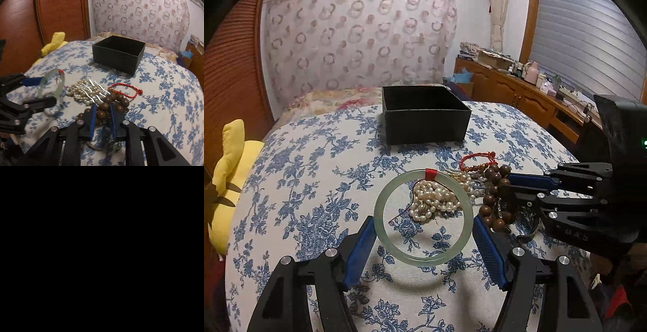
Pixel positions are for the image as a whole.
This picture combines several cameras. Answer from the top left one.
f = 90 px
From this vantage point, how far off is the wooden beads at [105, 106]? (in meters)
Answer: around 0.123 meters
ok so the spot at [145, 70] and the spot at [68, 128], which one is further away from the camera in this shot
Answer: the spot at [145, 70]
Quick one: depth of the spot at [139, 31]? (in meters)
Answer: around 1.587 meters
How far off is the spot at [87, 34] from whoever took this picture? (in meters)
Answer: around 1.239 meters
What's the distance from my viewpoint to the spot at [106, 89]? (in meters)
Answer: around 0.185 meters
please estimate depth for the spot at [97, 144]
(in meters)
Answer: around 0.110 meters
